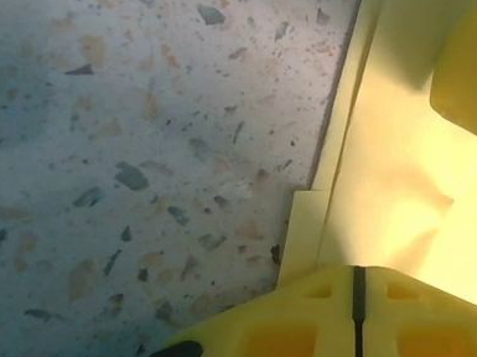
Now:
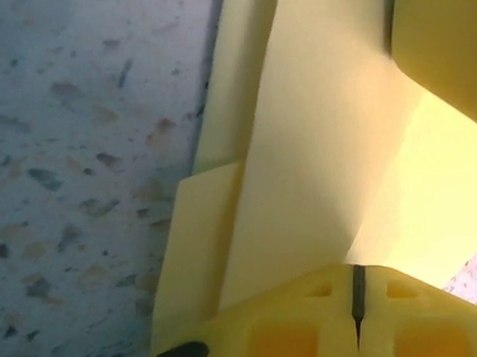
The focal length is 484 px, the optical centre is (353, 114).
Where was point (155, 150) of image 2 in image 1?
[254, 195]
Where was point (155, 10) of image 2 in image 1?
[260, 85]
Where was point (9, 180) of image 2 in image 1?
[154, 215]
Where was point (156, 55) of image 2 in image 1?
[259, 118]
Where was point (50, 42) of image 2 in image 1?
[191, 108]
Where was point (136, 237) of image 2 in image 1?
[236, 270]
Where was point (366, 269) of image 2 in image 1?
on the gripper
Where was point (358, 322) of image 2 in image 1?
on the gripper
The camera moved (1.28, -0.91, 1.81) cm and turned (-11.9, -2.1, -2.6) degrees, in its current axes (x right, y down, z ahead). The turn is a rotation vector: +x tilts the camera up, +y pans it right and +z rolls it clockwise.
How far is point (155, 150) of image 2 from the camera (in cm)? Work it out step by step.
Match in image 1: (254, 195)
Lens distortion: small
With the camera's turn undone = (254, 195) rotated by (11.9, 2.1, 2.6) degrees = (272, 89)
Shift in x = 272 - 155 = 117 px
Pixels from centre = 272 - 353 = -81 px
Depth = (focal length × move right - pixels from centre × move ahead) / shift = (484 × 1.28 - (-81) × 1.81) / 117 = (619.52 - (-146.61)) / 117 = 766.13 / 117 = 6.5 cm
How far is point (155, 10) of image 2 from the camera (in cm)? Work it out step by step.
Match in image 1: (260, 85)
Lens distortion: small
With the camera's turn undone = (260, 85) rotated by (11.9, 2.1, 2.6) degrees = (279, -22)
Shift in x = 279 - 155 = 124 px
Pixels from centre = 279 - 353 = -74 px
Depth = (focal length × move right - pixels from centre × move ahead) / shift = (484 × 1.28 - (-74) × 1.81) / 124 = (619.52 - (-133.94)) / 124 = 753.46 / 124 = 6.1 cm
